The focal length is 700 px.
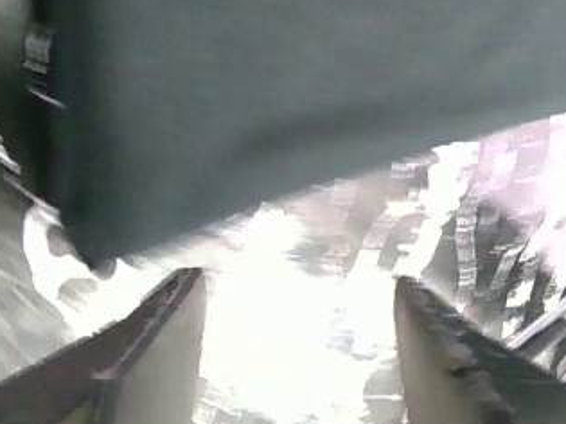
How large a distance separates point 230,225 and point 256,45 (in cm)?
5.6

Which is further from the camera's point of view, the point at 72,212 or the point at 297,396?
the point at 297,396

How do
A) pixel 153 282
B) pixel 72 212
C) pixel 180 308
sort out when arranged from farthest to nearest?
pixel 153 282
pixel 72 212
pixel 180 308

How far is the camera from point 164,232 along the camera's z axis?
0.17 m

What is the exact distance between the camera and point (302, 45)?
0.18 metres

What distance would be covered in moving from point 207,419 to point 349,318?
72 millimetres

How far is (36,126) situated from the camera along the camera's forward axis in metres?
0.15

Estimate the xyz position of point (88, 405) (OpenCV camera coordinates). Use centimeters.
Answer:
(-2.1, 2.1, 7.8)

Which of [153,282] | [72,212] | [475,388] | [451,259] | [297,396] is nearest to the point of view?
[475,388]

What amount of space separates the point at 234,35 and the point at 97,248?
0.06 metres

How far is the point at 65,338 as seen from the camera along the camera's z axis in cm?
17.8

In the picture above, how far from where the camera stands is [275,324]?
0.24 m

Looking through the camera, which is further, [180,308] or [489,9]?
[489,9]

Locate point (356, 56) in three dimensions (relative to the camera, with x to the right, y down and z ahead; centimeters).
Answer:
(2.1, -4.5, 20.1)

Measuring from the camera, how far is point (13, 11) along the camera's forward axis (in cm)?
13.2

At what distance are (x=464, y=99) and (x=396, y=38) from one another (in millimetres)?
52

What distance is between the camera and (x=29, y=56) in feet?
0.45

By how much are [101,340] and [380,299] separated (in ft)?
0.67

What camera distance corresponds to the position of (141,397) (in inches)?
3.69

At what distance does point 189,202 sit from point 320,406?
0.15 meters

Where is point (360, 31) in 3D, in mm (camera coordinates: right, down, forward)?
(22, -51, 197)

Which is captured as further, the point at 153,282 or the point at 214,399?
the point at 214,399

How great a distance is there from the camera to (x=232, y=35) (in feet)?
0.54
